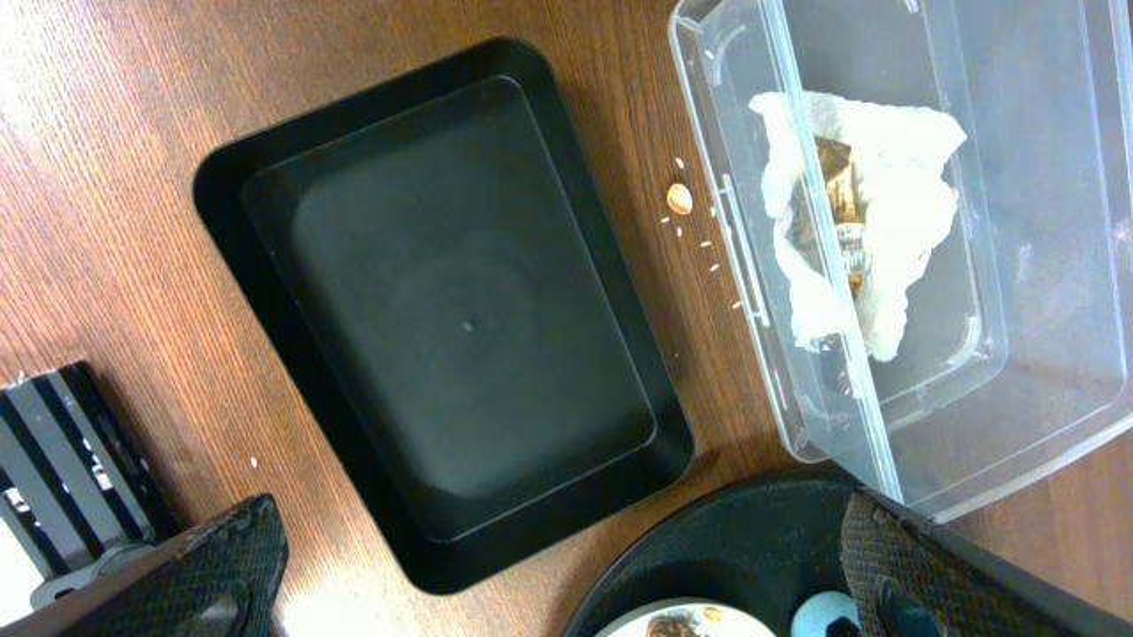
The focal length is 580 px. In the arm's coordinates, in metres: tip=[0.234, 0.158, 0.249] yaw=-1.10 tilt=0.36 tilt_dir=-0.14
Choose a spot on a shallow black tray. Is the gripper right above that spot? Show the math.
Shallow black tray: pixel (402, 213)
Where the gripper would land: (473, 308)
Gap right in the picture ≈ -0.040 m
Gap up in the picture ≈ 0.056 m
Picture right, in the arm's axes = (cos(yaw), sin(yaw)) = (cos(-1.10), sin(-1.10)) = (0.454, -0.891)
Picture up, in the arm's axes = (-sin(yaw), cos(yaw)) = (0.891, 0.454)
Move = gap right × picture right + gap up × picture up = -0.040 × (0.454, -0.891) + 0.056 × (0.891, 0.454) = (0.032, 0.061) m
Goal = tip + move = (0.234, 0.158) + (0.032, 0.061) = (0.266, 0.219) m
Distance to move = √(0.032² + 0.061²) = 0.069 m
Lined up (within 0.02 m)? 0.069 ≥ 0.02, so no
